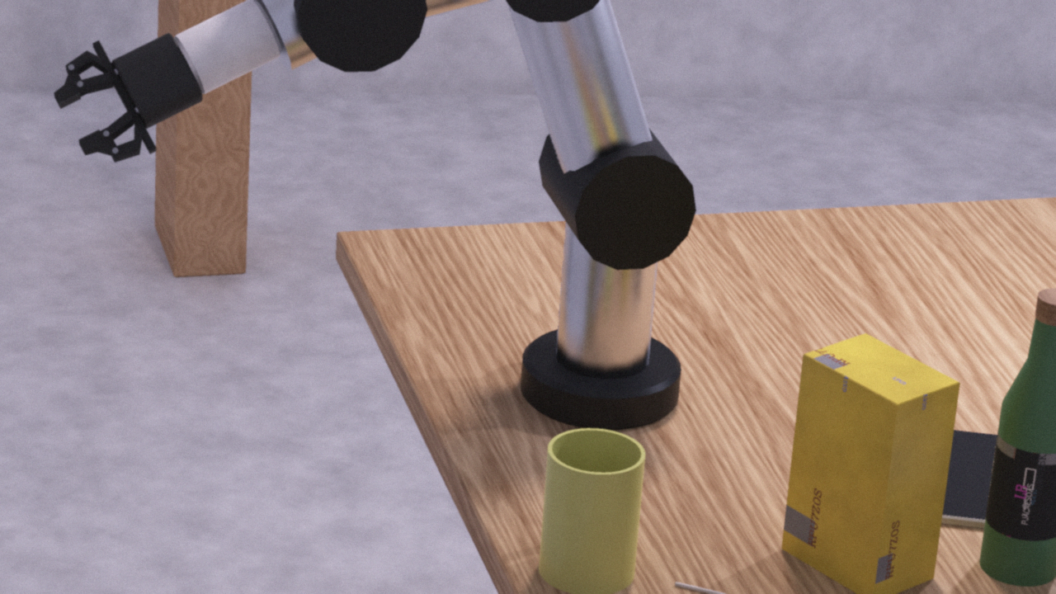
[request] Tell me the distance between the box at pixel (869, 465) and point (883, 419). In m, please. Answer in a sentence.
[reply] Point (883, 419) lies at a distance from the box at pixel (869, 465) of about 0.04 meters.
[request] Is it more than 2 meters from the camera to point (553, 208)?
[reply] Yep.
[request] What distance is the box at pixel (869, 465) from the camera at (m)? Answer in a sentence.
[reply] The camera sees the box at pixel (869, 465) at a depth of 2.42 meters.
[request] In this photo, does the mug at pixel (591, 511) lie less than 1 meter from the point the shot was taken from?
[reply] Nope.
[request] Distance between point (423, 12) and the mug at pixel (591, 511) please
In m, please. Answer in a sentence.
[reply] Going straight from point (423, 12) to the mug at pixel (591, 511) covers 0.41 meters.
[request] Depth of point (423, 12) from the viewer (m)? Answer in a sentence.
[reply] Looking through the camera, point (423, 12) is about 2.52 meters away.
